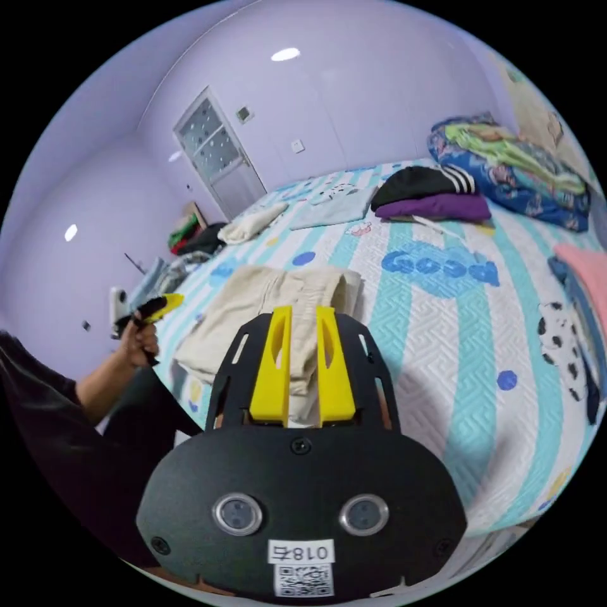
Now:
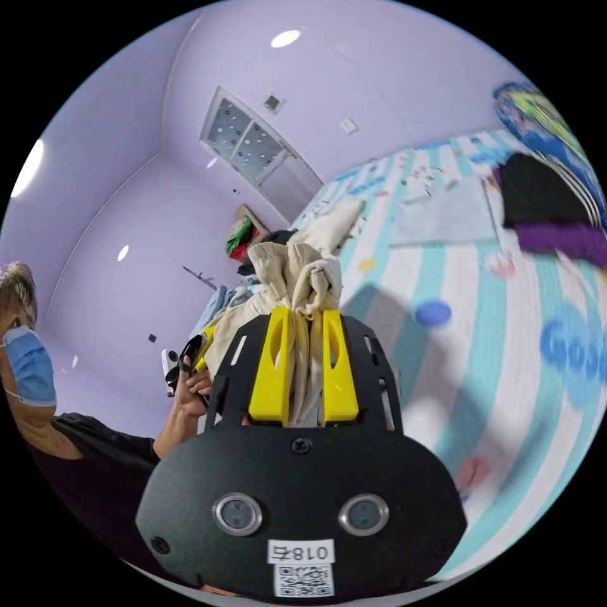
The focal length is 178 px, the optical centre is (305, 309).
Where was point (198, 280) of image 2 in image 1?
[137, 270]
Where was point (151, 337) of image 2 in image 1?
[85, 324]
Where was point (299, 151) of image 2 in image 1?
[252, 161]
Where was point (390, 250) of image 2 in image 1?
[290, 231]
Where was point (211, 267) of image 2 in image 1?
[150, 259]
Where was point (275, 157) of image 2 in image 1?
[231, 162]
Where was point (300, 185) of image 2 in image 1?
[246, 191]
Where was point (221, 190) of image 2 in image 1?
[176, 184]
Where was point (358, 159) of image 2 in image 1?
[298, 176]
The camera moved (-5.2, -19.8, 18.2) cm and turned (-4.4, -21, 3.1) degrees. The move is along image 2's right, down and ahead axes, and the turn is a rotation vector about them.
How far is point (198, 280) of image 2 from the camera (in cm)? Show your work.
Match in image 1: (137, 270)
Lens distortion: too large to triangulate
Depth by eye ≈ 236.4 cm
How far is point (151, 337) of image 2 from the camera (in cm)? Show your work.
Match in image 1: (85, 324)
Lens distortion: too large to triangulate
Depth by eye ≈ 203.9 cm
